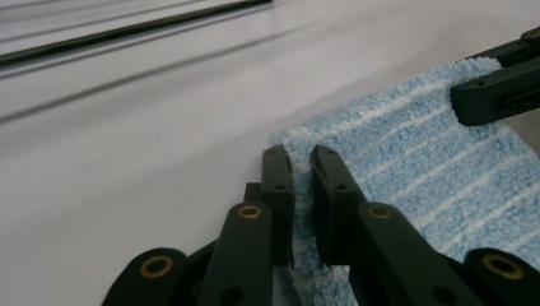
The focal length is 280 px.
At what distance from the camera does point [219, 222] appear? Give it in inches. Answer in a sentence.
From where the picture was taken, point [219, 222] is about 4.3 in away.
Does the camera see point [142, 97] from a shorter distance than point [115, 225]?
Nope.
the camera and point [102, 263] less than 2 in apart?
Nope.
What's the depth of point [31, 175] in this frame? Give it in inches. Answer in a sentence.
Along the camera's viewing axis, point [31, 175] is 3.9 in out.
